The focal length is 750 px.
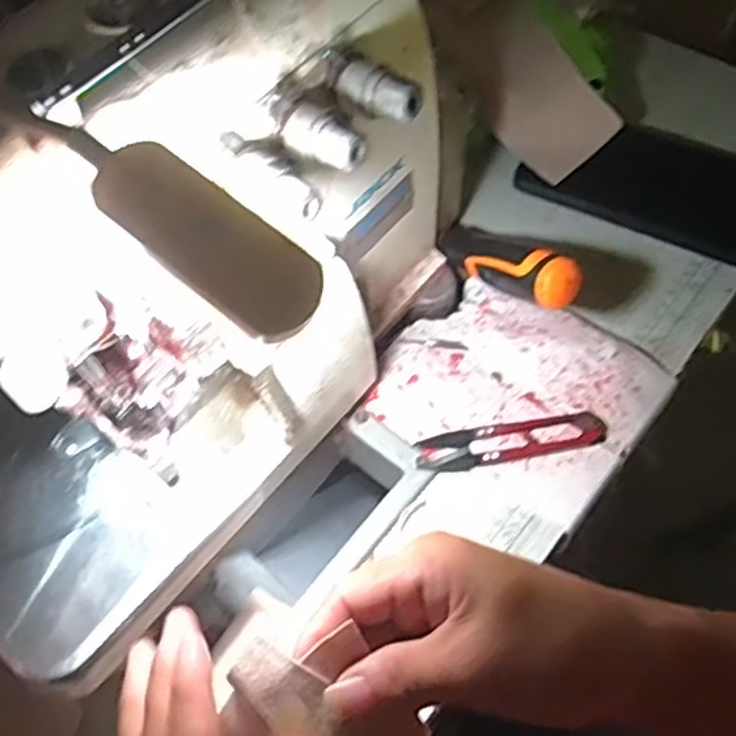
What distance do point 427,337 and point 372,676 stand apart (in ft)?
0.822

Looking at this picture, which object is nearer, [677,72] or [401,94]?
[401,94]

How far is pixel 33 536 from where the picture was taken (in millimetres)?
309

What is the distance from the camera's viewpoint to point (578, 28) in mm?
523

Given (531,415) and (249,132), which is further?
(531,415)

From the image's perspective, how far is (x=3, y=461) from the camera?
1.057 feet

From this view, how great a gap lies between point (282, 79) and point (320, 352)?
0.132 metres

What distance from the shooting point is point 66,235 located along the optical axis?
0.257 meters

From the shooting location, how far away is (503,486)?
422 mm

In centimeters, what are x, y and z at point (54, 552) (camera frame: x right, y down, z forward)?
(-13.1, 7.7, 30.8)

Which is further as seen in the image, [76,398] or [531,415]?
[531,415]

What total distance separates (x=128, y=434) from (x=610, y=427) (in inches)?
10.59

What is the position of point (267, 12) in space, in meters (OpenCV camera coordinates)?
(-0.039, -0.137, 0.287)

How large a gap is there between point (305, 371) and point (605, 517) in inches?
38.32

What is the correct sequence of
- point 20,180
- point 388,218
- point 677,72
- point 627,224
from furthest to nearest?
point 677,72 → point 627,224 → point 388,218 → point 20,180

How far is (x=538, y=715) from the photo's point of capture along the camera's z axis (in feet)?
0.811

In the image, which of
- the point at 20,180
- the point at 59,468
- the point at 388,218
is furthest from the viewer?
the point at 388,218

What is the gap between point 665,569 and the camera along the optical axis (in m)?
1.163

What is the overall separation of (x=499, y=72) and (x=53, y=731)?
0.475 metres

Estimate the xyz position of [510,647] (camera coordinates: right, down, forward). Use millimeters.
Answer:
(44, 87, 238)

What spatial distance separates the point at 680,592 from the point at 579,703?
0.943m

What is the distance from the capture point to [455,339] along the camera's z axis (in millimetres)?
461

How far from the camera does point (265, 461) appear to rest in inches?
15.16
